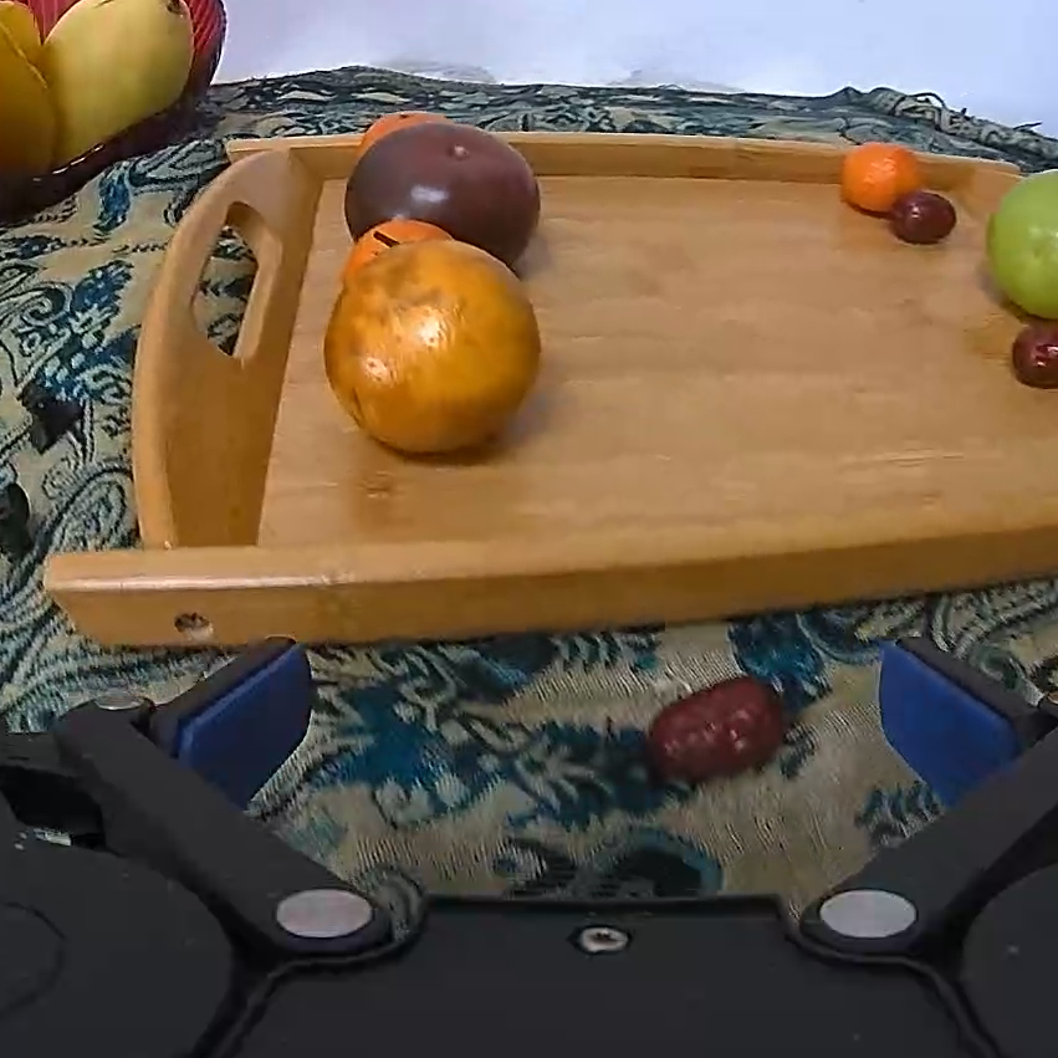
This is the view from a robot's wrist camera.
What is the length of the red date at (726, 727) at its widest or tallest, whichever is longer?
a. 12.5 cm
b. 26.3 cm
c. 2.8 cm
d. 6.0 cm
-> c
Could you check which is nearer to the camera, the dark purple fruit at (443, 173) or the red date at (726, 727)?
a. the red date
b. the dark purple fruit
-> a
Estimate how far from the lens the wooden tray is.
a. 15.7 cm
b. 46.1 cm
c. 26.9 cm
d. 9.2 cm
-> c
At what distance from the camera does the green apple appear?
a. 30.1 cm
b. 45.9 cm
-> a
